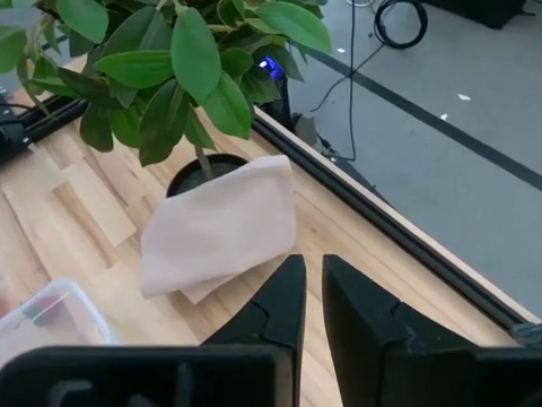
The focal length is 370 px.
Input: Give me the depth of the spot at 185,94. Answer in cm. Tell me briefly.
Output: The depth of the spot at 185,94 is 20.5 centimeters.
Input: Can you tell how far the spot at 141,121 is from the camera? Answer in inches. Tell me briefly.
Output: The spot at 141,121 sits 8.2 inches from the camera.
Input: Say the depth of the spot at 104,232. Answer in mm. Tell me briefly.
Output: The spot at 104,232 lies at roughly 564 millimeters from the camera.
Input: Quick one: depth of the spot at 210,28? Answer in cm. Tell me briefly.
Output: The range from the camera to the spot at 210,28 is 20.1 centimeters.
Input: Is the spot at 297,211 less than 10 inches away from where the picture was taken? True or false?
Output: false
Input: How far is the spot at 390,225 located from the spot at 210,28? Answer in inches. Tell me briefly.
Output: Between the spot at 390,225 and the spot at 210,28, the distance is 15.0 inches.
